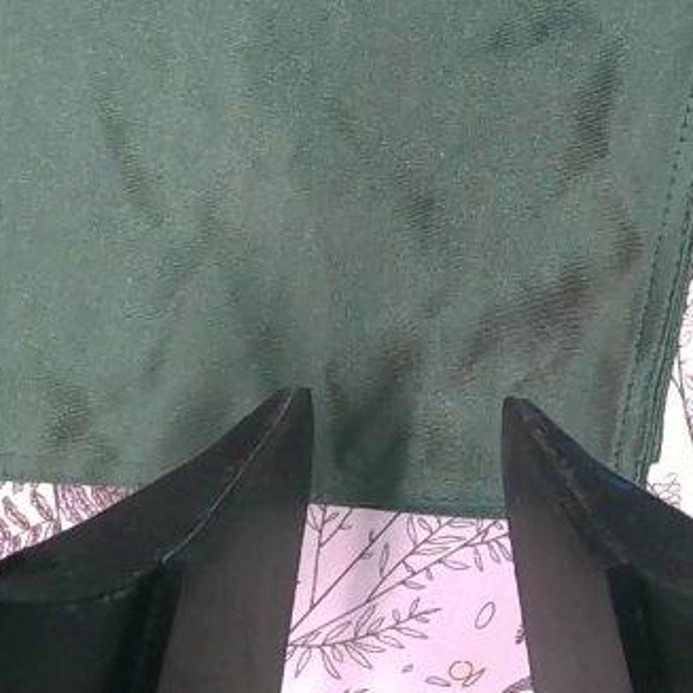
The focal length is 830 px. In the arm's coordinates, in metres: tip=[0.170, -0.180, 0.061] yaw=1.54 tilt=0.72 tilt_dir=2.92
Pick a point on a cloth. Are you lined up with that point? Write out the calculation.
Cloth: pixel (176, 109)
Spot straight below the gripper: (376, 359)
Offset right in the image: about -0.041 m
Offset up in the image: about 0.055 m
Image right, in the arm's axes = (cos(yaw), sin(yaw)) = (cos(1.54), sin(1.54)) = (0.031, 1.000)
Image up, in the arm's axes = (-sin(yaw), cos(yaw)) = (-1.000, 0.031)
Move = offset right * image right + offset up * image up = -0.041 * (0.031, 1.000) + 0.055 * (-1.000, 0.031) = (-0.056, -0.039) m
New position = tip + move = (0.170, -0.180) + (-0.056, -0.039) = (0.114, -0.219) m
Distance to move = sqrt((-0.056)^2 + (-0.039)^2) = 0.068 m
Lined up (within 0.02 m)? 0.068 >= 0.02, so no
